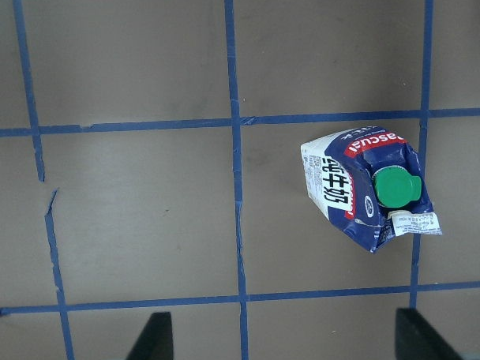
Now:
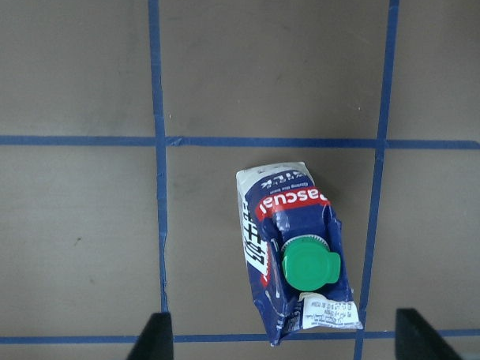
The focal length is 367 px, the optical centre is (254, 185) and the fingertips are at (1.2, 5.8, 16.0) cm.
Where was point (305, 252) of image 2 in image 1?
[393, 177]
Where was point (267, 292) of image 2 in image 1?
[356, 219]
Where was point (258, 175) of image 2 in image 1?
[331, 137]
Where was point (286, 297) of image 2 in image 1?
[381, 212]
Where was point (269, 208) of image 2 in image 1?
[358, 148]
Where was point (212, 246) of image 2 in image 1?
[282, 211]
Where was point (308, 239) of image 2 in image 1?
[393, 168]
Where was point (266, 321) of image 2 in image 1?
[360, 239]
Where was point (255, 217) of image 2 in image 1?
[344, 159]
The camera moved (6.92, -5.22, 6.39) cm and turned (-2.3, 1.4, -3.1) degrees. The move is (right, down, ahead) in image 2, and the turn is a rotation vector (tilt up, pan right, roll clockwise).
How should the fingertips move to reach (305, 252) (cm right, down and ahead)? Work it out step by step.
In image 1: (393, 177)
Lens distortion: small
Corrected for the turn = (393, 177) rotated by (2.3, -1.4, 3.1) degrees = (384, 170)
Shift in y = 170 − 252 = -82 px
Pixels from centre = 170 − 185 = -15 px
Depth = (focal length × move down − pixels from centre × move ahead) / shift = (367 × (-5.22) − (-15) × 6.39) / (-82) = (-1915.74 − (-95.85)) / (-82) = -1819.89 / (-82) = 22.2 cm
Right of the camera = (x − centre x) × depth / focal length = (305 − 254) × 22.2 / 367 = 3.1 cm
Down from the camera = (y − centre y) × depth / focal length = (252 − 185) × 22.2 / 367 = 4.1 cm
Offset = (right, down, depth) − fingertips = (3.1, 4.1, 22.2) − (1.2, 5.8, 16.0) = (1.9, -1.7, 6.2) cm
Between the fingers? no
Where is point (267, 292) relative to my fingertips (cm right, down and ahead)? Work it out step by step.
In image 1: (356, 219)
Lens distortion: small
Corrected for the turn = (356, 219) rotated by (2.3, -1.4, 3.1) degrees = (345, 209)
Shift in y = 209 − 292 = -83 px
Pixels from centre = 209 − 185 = 24 px
Depth = (focal length × move down − pixels from centre × move ahead) / shift = (367 × (-5.22) − 24 × 6.39) / (-83) = (-1915.74 − 153.36) / (-83) = -2069.1 / (-83) = 24.9 cm
Right of the camera = (x − centre x) × depth / focal length = (267 − 254) × 24.9 / 367 = 0.9 cm
Down from the camera = (y − centre y) × depth / focal length = (292 − 185) × 24.9 / 367 = 7.3 cm
Offset = (right, down, depth) − fingertips = (0.9, 7.3, 24.9) − (1.2, 5.8, 16.0) = (-0.3, 1.5, 8.9) cm
Between the fingers? no
